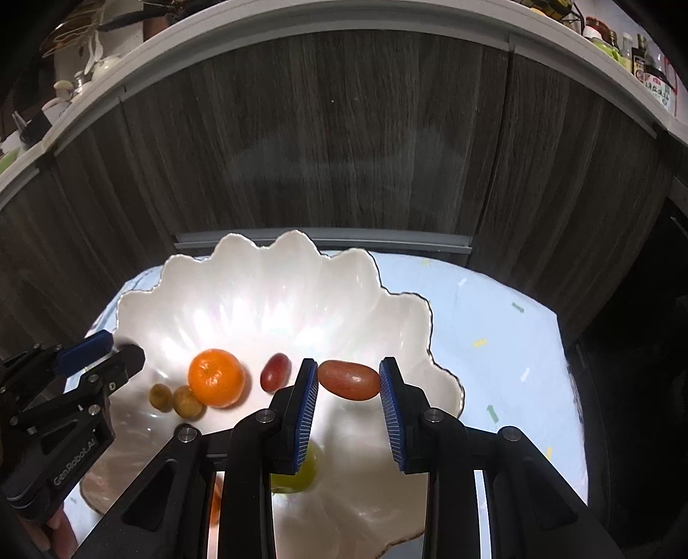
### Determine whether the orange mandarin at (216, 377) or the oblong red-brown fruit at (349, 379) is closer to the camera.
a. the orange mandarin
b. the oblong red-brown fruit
b.

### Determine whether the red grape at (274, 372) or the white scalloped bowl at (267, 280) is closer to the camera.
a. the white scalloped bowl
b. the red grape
b.

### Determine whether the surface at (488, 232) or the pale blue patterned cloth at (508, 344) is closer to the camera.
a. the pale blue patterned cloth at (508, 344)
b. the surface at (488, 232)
a.

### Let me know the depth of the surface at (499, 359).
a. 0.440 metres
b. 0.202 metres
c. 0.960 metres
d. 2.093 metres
b.

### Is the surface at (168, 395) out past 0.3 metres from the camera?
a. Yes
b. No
b.

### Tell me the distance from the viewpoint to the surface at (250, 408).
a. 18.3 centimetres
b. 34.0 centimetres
a.

